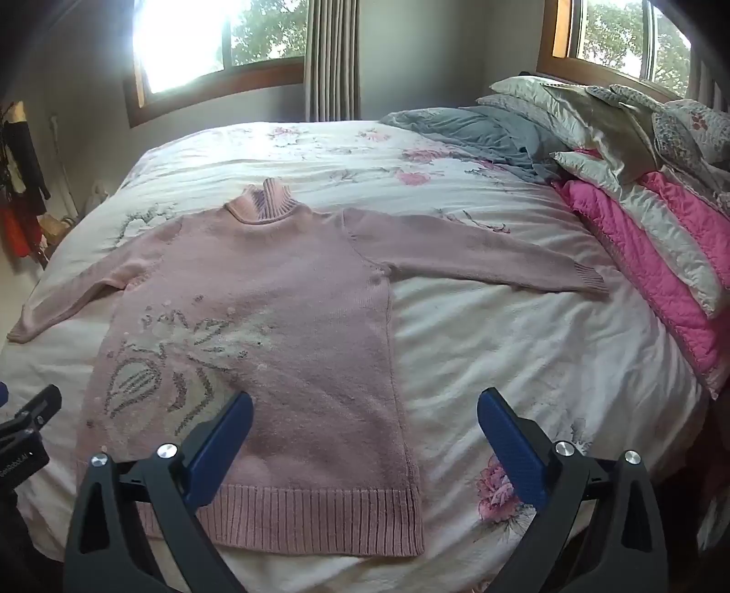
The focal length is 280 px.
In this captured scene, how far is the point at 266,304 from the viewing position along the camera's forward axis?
0.376m

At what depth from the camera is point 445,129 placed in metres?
0.933

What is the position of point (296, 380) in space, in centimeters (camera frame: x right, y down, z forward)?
(-8.0, 8.0, 30.6)

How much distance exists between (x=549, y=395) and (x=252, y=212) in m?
0.593

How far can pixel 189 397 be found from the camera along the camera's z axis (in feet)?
0.887

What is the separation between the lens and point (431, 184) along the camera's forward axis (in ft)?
1.914

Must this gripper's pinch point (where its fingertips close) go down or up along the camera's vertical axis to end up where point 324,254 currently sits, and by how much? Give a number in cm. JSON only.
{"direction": "up", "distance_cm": 12.9}

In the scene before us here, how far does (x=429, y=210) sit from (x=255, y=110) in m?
1.732

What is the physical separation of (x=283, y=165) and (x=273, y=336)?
556 mm

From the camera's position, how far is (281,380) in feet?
1.003

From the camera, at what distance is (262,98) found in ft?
4.552

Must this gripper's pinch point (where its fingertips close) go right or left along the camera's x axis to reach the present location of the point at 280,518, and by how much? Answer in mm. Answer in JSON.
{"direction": "left", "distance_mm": 85}

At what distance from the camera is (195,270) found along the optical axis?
387 mm

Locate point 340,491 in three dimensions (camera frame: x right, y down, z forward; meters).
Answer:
(-0.025, 0.179, 0.234)

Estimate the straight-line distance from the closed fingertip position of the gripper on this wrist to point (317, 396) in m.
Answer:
0.184

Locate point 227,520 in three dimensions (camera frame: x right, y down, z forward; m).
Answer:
(-0.137, 0.208, 0.192)

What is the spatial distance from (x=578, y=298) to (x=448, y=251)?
0.271 metres

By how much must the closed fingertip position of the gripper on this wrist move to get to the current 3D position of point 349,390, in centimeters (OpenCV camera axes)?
(-1.9, 5.1, 17.1)

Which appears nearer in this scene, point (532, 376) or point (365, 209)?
point (532, 376)

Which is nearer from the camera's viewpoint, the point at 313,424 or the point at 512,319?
the point at 313,424

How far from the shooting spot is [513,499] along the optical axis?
0.220m

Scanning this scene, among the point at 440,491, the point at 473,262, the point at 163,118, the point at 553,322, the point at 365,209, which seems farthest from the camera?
the point at 163,118

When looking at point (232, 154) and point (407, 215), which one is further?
point (232, 154)

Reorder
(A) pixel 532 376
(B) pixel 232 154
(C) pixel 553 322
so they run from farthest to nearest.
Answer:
1. (B) pixel 232 154
2. (C) pixel 553 322
3. (A) pixel 532 376

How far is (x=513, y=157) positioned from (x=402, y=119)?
1.796 feet

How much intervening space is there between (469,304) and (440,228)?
0.566 ft

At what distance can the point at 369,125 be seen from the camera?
103.5cm
